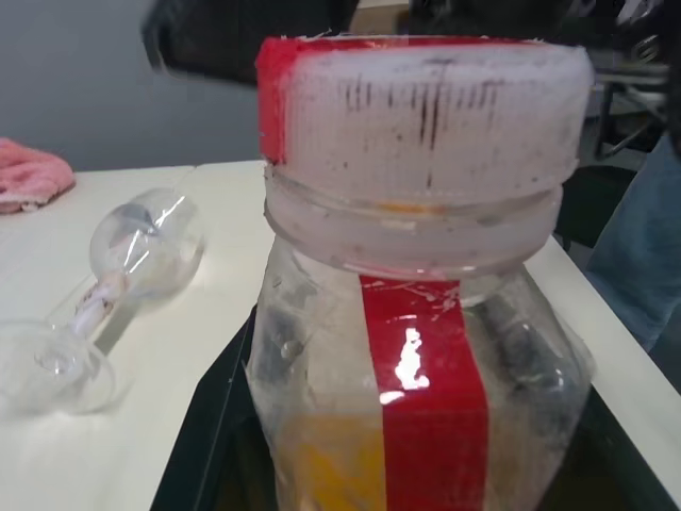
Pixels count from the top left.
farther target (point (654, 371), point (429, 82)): point (654, 371)
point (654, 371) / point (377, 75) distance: 27 cm
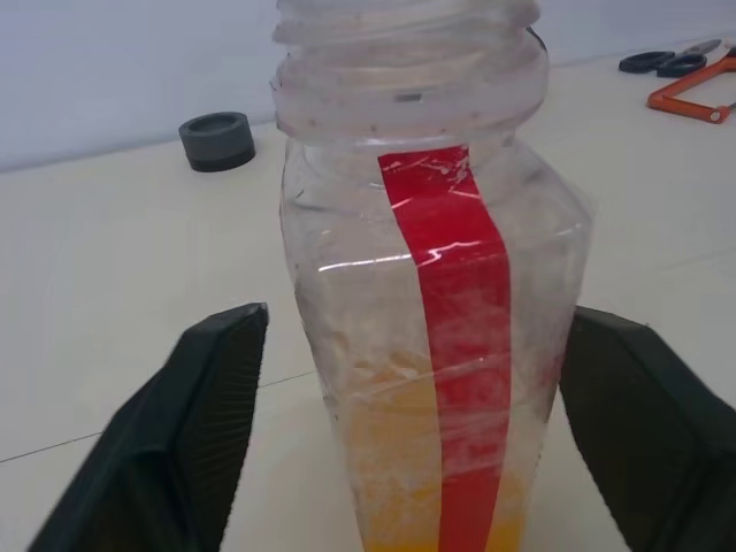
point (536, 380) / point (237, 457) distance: 5 cm
